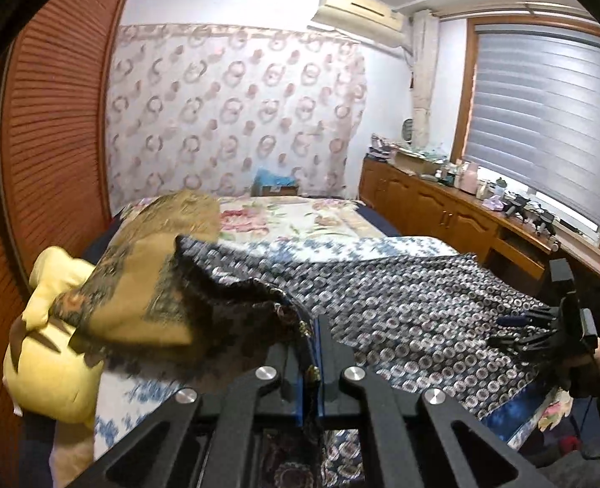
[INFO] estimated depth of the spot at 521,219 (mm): 1168
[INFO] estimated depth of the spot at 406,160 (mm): 1842
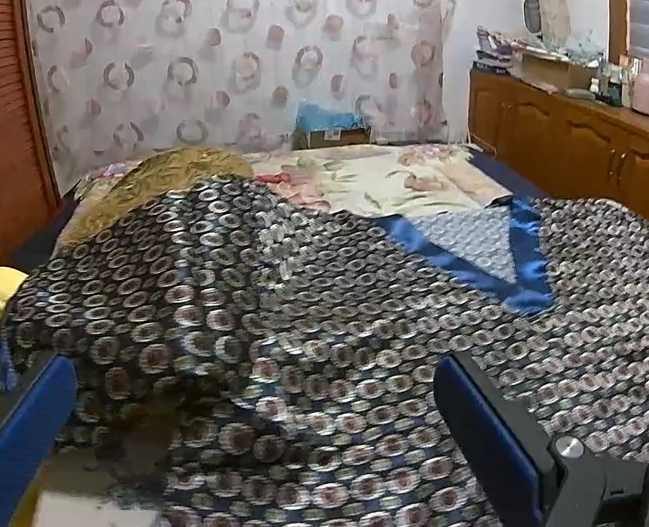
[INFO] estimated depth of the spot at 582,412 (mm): 225
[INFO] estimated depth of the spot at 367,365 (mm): 268
